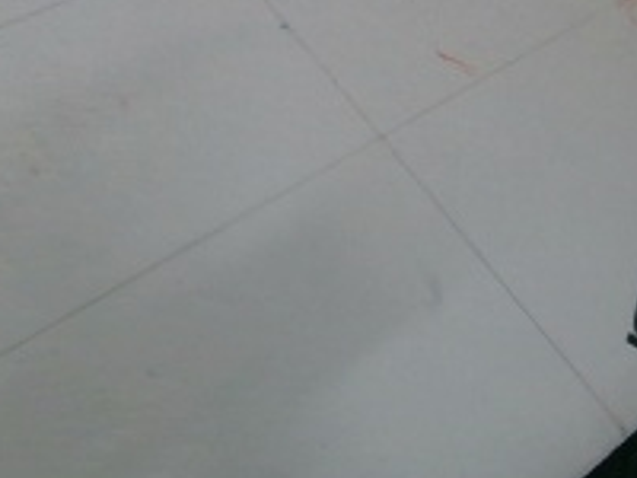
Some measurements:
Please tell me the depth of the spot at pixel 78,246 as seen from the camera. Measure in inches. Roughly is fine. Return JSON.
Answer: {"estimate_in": 7}
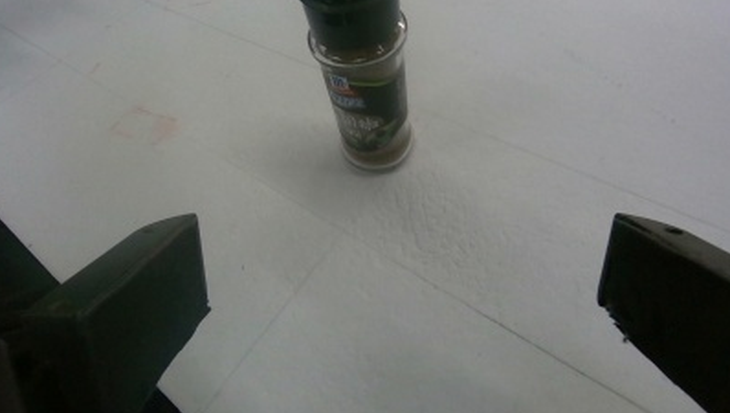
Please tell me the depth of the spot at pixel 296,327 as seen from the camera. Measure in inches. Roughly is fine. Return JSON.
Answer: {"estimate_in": 7}
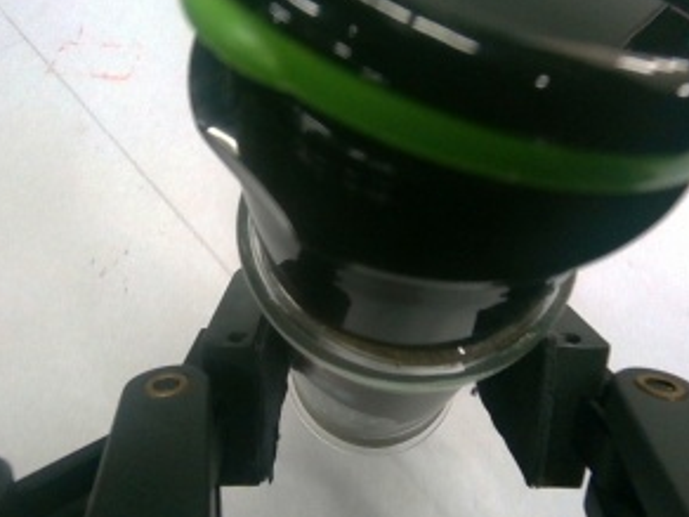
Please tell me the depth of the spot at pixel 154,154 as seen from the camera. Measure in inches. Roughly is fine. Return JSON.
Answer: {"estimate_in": 9}
